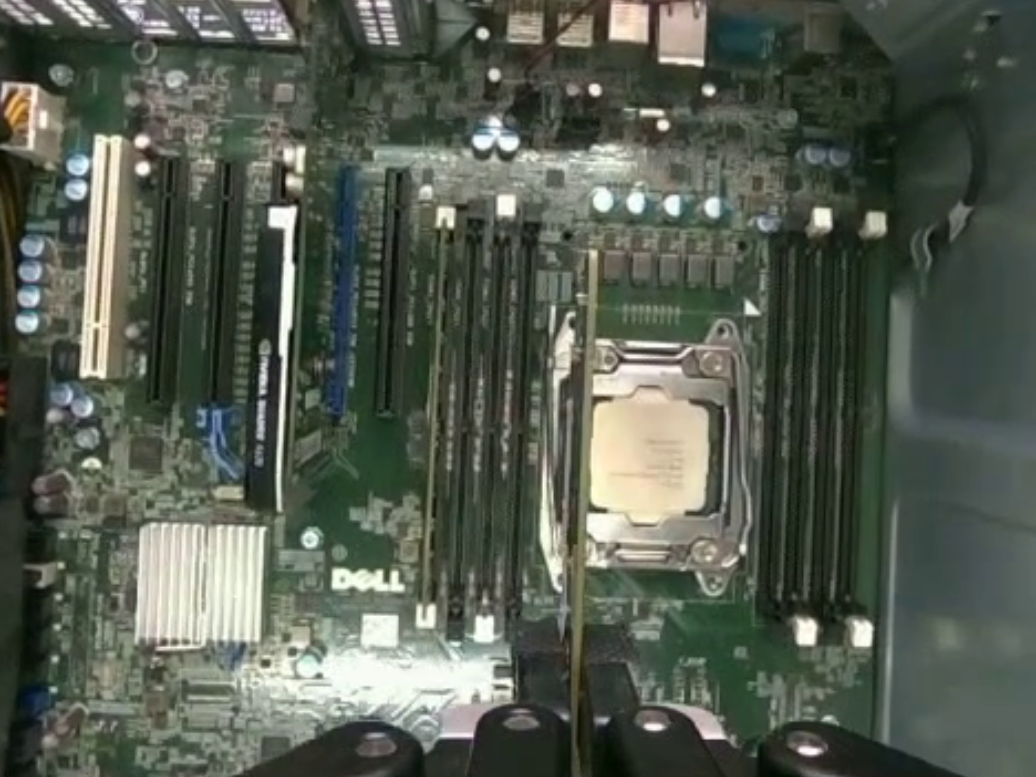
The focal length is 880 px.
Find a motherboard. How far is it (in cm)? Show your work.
Pixel: (357, 308)
Edge pixels: (47, 438), (879, 423)
Size in pixels = sqrt((879 - 47)^2 + (438 - 423)^2) = 832 px
True size ≈ 30.8 cm
Depth = focal length * true size / size in pixels = 880 * 30.8 / 832 = 32.6 cm
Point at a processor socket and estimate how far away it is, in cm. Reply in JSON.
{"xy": [667, 508], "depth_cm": 31.9}
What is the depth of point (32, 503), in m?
0.31
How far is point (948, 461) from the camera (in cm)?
29.1
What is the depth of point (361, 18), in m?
0.29
